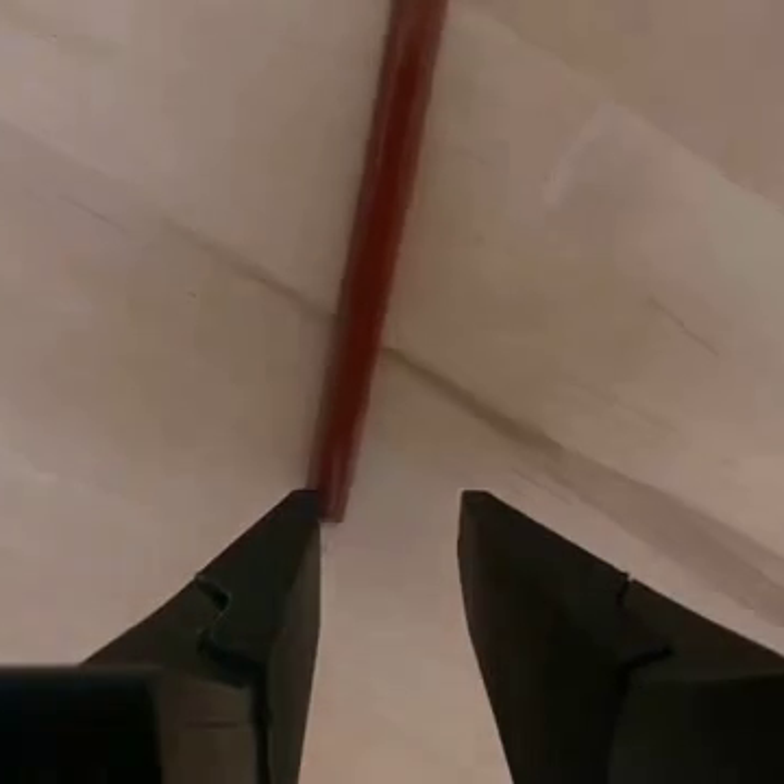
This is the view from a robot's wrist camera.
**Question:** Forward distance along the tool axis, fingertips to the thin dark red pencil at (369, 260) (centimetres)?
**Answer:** Roughly 0.6 centimetres ahead of the tips.

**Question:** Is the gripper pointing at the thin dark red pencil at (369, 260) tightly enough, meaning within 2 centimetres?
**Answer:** no

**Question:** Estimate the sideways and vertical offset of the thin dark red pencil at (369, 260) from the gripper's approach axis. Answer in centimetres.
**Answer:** It's 0.5 centimetres left and 3.8 centimetres up.

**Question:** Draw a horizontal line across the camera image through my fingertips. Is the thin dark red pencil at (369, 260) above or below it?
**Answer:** The thin dark red pencil at (369, 260) appears above the fingertips in the camera image.

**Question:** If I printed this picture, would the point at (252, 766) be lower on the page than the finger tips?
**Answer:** Yes.

